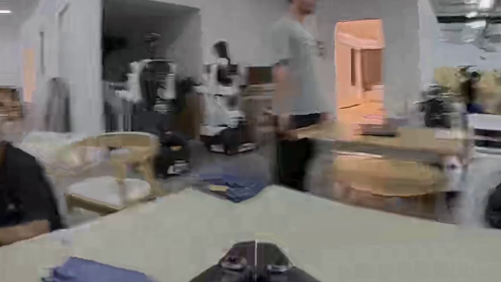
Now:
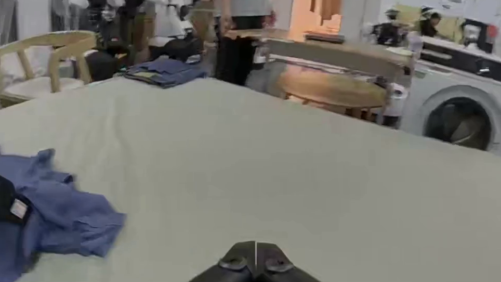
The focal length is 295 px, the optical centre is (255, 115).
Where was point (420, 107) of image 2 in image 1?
[479, 192]
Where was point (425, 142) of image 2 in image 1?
[487, 233]
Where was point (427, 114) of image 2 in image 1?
[487, 196]
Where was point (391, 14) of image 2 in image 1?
[434, 89]
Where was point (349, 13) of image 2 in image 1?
[390, 84]
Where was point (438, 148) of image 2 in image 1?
[499, 238]
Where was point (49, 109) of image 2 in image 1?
[129, 230]
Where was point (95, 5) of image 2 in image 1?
[148, 99]
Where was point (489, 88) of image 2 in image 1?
out of view
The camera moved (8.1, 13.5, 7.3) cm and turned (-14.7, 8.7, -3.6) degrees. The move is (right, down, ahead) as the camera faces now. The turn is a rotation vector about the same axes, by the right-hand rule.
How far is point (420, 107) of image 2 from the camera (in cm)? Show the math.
In image 1: (479, 192)
Lens distortion: too large to triangulate
Depth ≈ 121.9 cm
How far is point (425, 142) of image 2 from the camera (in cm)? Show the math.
In image 1: (487, 233)
Lens distortion: too large to triangulate
Depth ≈ 82.3 cm
